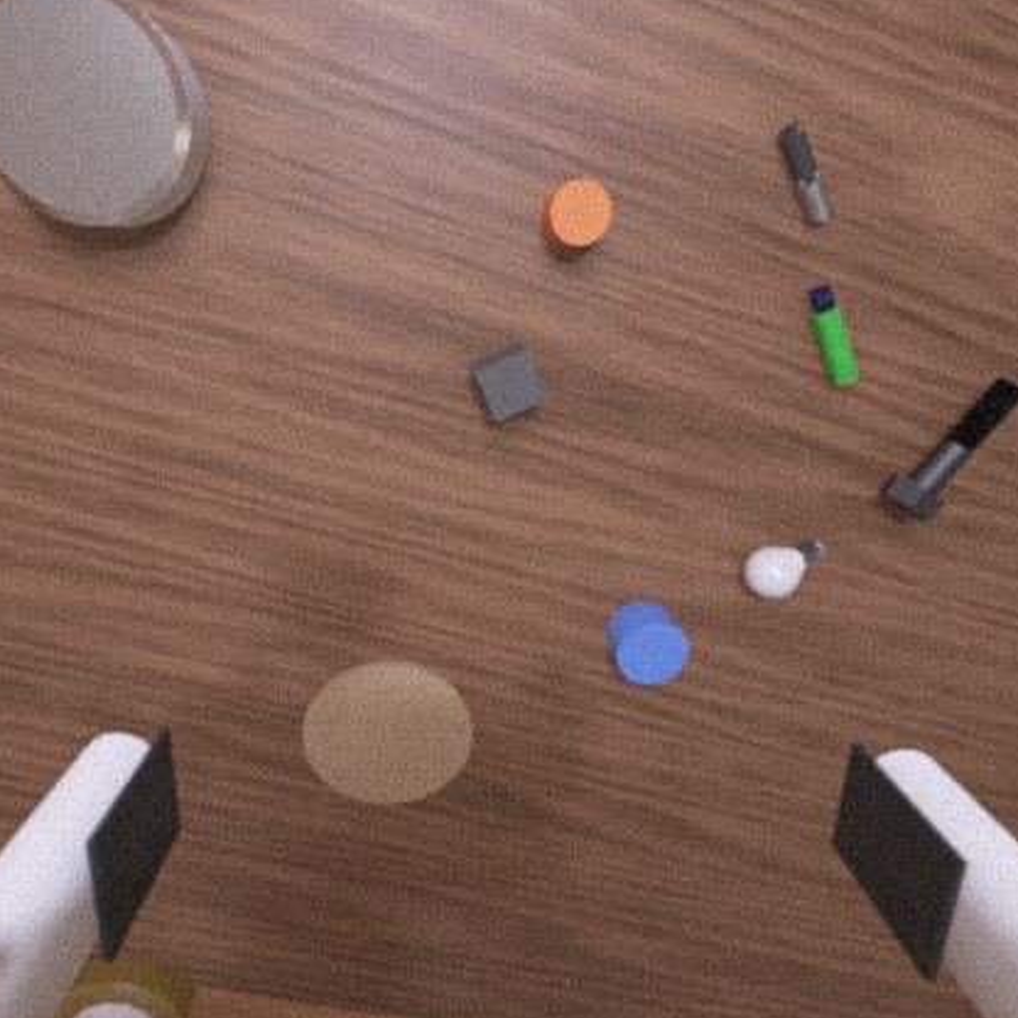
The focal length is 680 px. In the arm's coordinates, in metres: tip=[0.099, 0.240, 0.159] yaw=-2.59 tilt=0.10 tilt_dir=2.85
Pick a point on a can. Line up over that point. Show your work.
Can: pixel (84, 104)
Where the gripper would land: (440, 416)
Offset right in the image ≈ -0.139 m
Offset up in the image ≈ 0.130 m
Image right, in the arm's axes = (cos(yaw), sin(yaw)) = (cos(-2.59), sin(-2.59)) = (-0.852, -0.524)
Image up, in the arm's axes = (-sin(yaw), cos(yaw)) = (0.524, -0.852)
Move = offset right × image right + offset up × image up = -0.139 × (-0.852, -0.524) + 0.130 × (0.524, -0.852) = (0.187, -0.038) m
Goal = tip + move = (0.099, 0.240) + (0.187, -0.038) = (0.286, 0.202) m
Length of the move = √(0.187² + (-0.038)²) = 0.191 m
Lined up before the move (within 0.02 m)? 0.191 ≥ 0.02, so no
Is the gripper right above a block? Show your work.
Block: pixel (509, 381)
Where the gripper would land: (440, 416)
Offset right in the image ≈ 0.030 m
Offset up in the image ≈ 0.024 m
Image right, in the arm's axes = (cos(yaw), sin(yaw)) = (cos(-2.59), sin(-2.59)) = (-0.852, -0.524)
Image up, in the arm's axes = (-sin(yaw), cos(yaw)) = (0.524, -0.852)
Move = offset right × image right + offset up × image up = 0.030 × (-0.852, -0.524) + 0.024 × (0.524, -0.852) = (-0.013, -0.036) m
Goal = tip + move = (0.099, 0.240) + (-0.013, -0.036) = (0.086, 0.204) m
Length of the move = √((-0.013)² + (-0.036)²) = 0.038 m
Lined up (within 0.02 m)? 0.038 ≥ 0.02, so no
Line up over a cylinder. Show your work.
Cylinder: pixel (575, 212)
Where the gripper would land: (440, 416)
Offset right in the image ≈ 0.056 m
Offset up in the image ≈ 0.096 m
Image right, in the arm's axes = (cos(yaw), sin(yaw)) = (cos(-2.59), sin(-2.59)) = (-0.852, -0.524)
Image up, in the arm's axes = (-sin(yaw), cos(yaw)) = (0.524, -0.852)
Move = offset right × image right + offset up × image up = 0.056 × (-0.852, -0.524) + 0.096 × (0.524, -0.852) = (0.003, -0.111) m
Goal = tip + move = (0.099, 0.240) + (0.003, -0.111) = (0.102, 0.129) m
Length of the move = √(0.003² + (-0.111)²) = 0.111 m
Lined up before the move (within 0.02 m)? 0.111 ≥ 0.02, so no
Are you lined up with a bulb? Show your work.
Bulb: pixel (781, 567)
Where the gripper would land: (440, 416)
Offset right in the image ≈ 0.178 m
Offset up in the image ≈ -0.074 m
Image right, in the arm's axes = (cos(yaw), sin(yaw)) = (cos(-2.59), sin(-2.59)) = (-0.852, -0.524)
Image up, in the arm's axes = (-sin(yaw), cos(yaw)) = (0.524, -0.852)
Move = offset right × image right + offset up × image up = 0.178 × (-0.852, -0.524) + (-0.074) × (0.524, -0.852) = (-0.190, -0.030) m
Goal = tip + move = (0.099, 0.240) + (-0.190, -0.030) = (-0.091, 0.210) m
Length of the move = √((-0.190)² + (-0.030)²) = 0.192 m
Lined up (within 0.02 m)? 0.192 ≥ 0.02, so no
